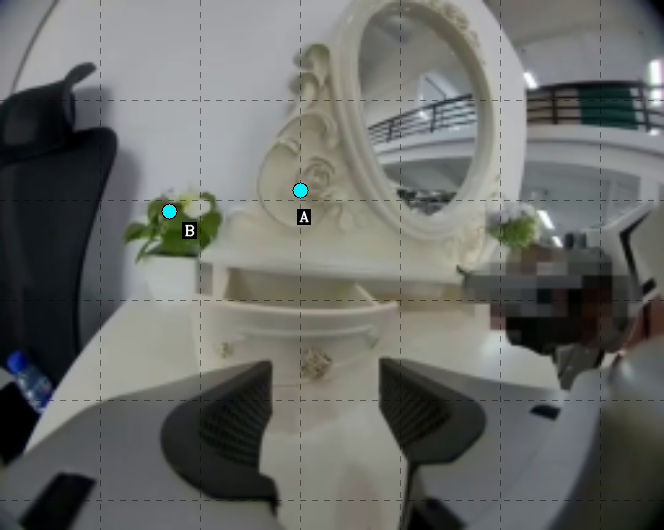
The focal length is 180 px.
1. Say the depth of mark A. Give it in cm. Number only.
26.0
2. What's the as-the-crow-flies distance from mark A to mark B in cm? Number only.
17.3
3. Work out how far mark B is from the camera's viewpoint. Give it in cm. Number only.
14.0
